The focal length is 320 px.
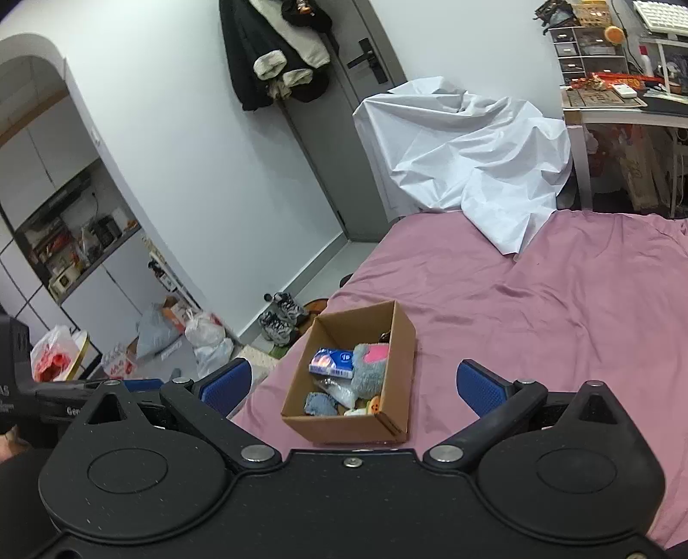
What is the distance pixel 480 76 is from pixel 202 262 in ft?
4.625

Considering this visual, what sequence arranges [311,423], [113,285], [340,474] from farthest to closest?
[113,285] > [311,423] > [340,474]

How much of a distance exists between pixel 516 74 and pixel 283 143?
4.055 feet

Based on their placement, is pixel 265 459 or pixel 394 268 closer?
pixel 265 459

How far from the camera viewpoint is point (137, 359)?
1.878m

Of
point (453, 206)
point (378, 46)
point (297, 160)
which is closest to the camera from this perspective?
point (453, 206)

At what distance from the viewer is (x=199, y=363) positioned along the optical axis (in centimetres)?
148.1

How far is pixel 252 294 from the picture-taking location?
1612 millimetres

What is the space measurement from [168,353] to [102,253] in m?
1.013

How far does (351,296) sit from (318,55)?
1.074 meters

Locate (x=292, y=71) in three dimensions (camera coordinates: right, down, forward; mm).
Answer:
(-246, -879, 1101)

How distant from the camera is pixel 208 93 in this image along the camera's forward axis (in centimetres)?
124.4

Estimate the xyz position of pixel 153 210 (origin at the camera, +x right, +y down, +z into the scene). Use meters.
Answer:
(-0.873, -0.325, 1.195)

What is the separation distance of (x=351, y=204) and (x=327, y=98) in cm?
63.2

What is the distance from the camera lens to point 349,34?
3.429 feet

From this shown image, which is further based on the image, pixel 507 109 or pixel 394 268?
pixel 507 109

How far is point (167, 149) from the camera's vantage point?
1.179m

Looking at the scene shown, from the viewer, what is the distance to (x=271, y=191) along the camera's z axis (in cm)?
161.2

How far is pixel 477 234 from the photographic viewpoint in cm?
68.3

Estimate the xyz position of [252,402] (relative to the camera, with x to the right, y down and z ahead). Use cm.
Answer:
(-19.6, 23.2, 58.2)

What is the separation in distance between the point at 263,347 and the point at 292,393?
44.19 inches

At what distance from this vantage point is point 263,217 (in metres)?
1.605

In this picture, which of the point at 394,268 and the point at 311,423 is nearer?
the point at 311,423
